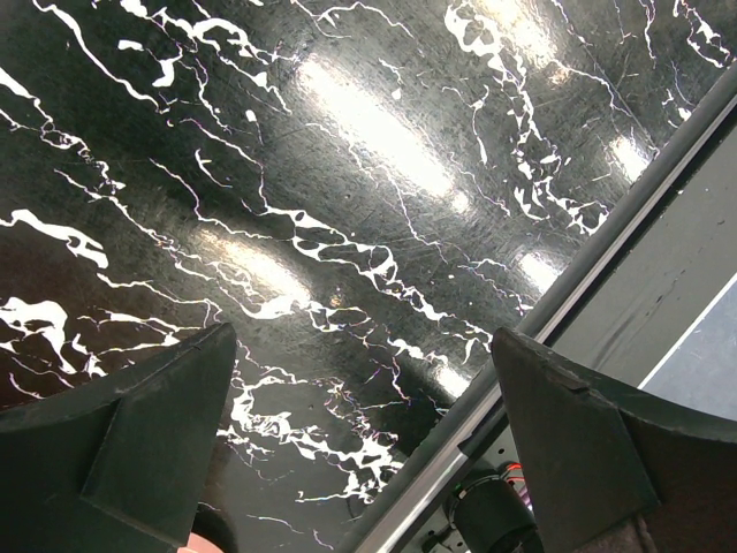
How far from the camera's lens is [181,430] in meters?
0.107

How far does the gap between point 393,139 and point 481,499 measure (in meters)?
0.302

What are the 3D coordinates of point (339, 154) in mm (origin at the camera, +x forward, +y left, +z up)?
(281, 19, 79)

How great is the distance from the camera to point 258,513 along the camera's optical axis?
0.357 m

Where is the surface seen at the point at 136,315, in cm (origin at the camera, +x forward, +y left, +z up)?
(27.8, 14.6, -2.1)

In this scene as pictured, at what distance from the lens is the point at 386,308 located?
1.077 ft

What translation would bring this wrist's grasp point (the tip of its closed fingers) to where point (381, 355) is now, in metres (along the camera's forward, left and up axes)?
(0.191, -0.011, -0.037)

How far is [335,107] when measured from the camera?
10.70 inches

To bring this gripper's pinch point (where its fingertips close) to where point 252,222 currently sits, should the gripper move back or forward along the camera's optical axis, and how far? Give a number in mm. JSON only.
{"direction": "forward", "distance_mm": 131}

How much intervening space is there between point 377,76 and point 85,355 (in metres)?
0.250

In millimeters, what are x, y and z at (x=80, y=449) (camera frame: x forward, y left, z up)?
(70, 46, -27)

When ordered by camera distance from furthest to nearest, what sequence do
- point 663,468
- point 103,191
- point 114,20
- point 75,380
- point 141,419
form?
point 75,380 > point 103,191 > point 114,20 > point 141,419 > point 663,468

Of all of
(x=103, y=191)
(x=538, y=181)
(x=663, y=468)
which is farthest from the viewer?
(x=538, y=181)

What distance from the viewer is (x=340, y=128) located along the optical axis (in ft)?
0.907

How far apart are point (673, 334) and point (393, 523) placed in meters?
0.316

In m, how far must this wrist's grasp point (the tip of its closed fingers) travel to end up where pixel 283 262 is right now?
0.159

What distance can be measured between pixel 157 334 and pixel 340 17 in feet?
0.731

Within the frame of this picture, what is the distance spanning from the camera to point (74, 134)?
0.781 feet

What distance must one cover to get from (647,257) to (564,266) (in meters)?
0.083

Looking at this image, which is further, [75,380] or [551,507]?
[75,380]

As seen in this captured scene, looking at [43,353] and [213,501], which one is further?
[213,501]

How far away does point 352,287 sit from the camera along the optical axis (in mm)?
315

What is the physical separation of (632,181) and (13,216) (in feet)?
1.379

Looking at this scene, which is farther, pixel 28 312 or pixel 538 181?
pixel 538 181

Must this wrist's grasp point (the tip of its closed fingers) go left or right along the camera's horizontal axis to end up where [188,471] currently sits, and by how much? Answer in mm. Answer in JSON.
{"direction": "left", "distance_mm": 44}

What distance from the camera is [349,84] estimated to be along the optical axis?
26.9cm

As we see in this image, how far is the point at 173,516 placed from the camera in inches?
4.10
